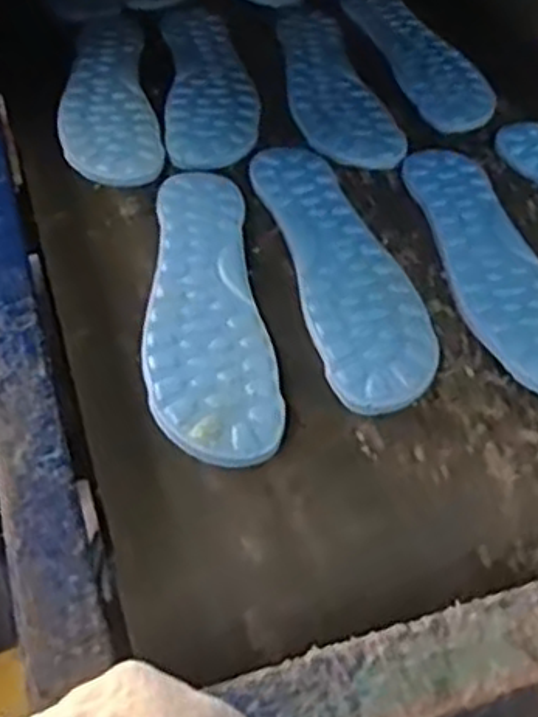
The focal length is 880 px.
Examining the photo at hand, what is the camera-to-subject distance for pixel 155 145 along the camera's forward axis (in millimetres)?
688

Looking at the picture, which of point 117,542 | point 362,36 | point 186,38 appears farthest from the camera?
point 362,36

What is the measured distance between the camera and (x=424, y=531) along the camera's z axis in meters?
0.507

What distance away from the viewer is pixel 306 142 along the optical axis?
2.333ft

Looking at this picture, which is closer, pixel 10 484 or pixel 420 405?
pixel 10 484

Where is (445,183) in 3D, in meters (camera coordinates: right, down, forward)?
(0.137, -0.137, 0.679)

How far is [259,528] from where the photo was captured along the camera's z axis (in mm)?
491

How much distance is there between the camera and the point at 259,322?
1.894ft

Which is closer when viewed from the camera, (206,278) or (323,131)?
(206,278)

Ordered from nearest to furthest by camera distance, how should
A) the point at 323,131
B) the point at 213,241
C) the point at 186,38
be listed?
the point at 213,241 → the point at 323,131 → the point at 186,38

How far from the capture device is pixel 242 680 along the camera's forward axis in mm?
440

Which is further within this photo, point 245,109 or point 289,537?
point 245,109

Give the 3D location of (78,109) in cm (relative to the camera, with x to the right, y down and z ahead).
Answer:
(-16.1, -20.9, 71.0)

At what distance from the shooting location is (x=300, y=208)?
0.654 meters

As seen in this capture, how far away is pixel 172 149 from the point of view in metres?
0.688

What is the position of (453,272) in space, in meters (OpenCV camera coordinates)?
(0.128, -0.062, 0.621)

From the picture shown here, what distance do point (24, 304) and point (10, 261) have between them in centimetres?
4.9

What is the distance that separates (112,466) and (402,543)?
0.165 meters

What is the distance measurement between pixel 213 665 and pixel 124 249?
0.946ft

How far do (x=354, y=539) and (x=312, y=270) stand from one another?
0.619 ft

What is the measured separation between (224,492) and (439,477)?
124 millimetres

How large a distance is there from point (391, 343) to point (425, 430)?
58 mm

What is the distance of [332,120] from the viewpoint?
2.387 ft
